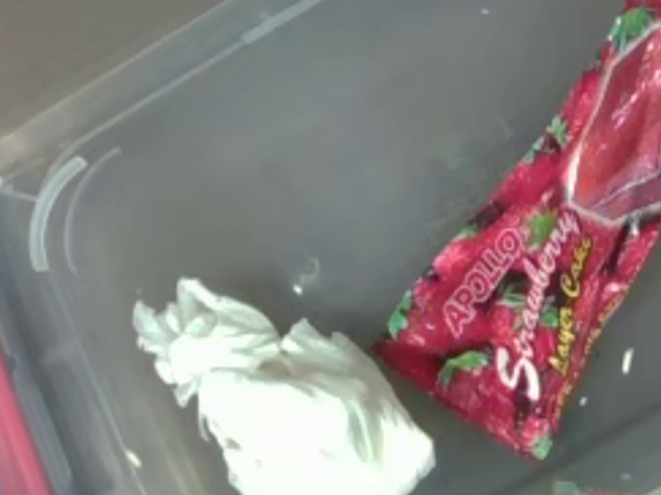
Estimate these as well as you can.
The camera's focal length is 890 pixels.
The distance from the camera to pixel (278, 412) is 22.2 centimetres.
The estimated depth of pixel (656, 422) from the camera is 24.0 centimetres.
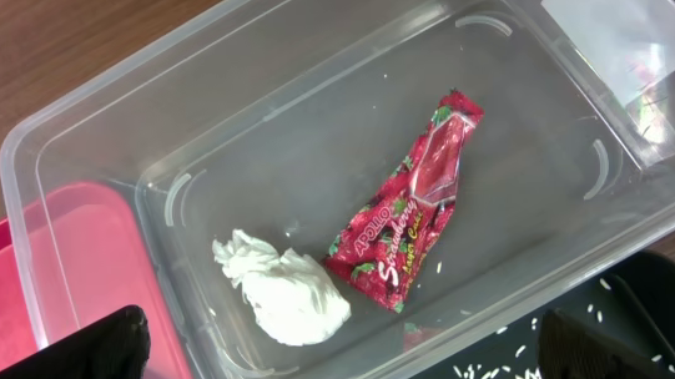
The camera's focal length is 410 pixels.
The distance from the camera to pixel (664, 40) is 18.5 centimetres.
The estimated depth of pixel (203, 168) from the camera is 28.7 centimetres.
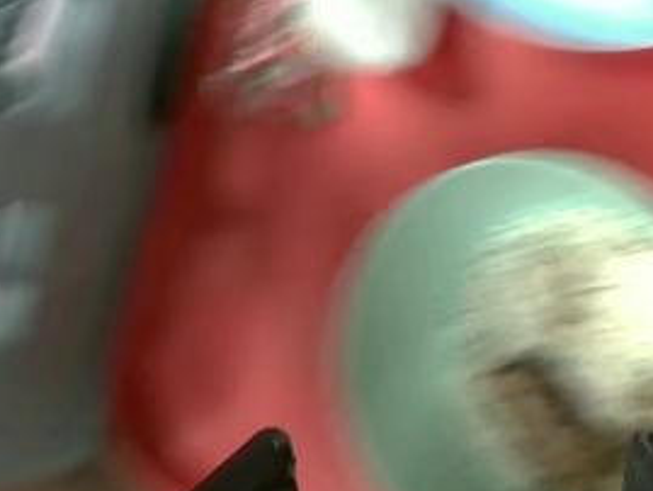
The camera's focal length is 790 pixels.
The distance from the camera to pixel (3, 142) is 29.7 centimetres.
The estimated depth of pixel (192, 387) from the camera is 34.7 centimetres.
